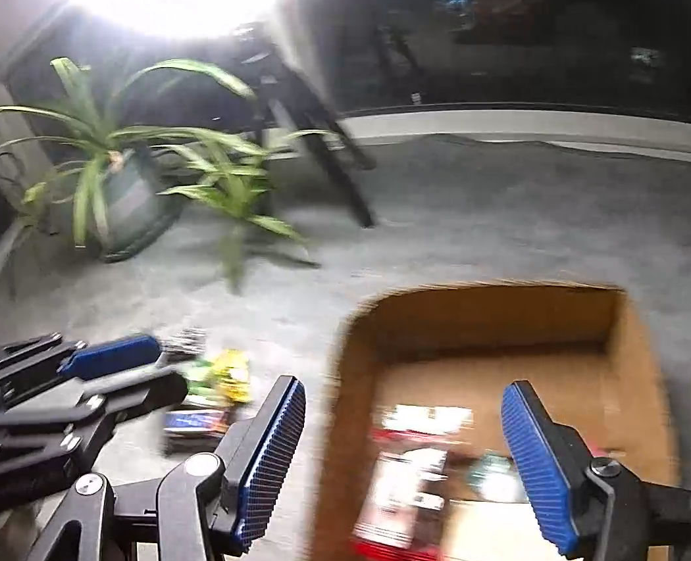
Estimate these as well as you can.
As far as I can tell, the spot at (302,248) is 15 inches from the camera.
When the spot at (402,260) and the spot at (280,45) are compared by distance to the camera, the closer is the spot at (402,260).
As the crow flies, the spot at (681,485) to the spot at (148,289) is 20 inches.
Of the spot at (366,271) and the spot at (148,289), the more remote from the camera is the spot at (148,289).
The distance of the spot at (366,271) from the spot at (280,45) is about 11 inches.
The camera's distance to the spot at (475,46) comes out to 14 inches.
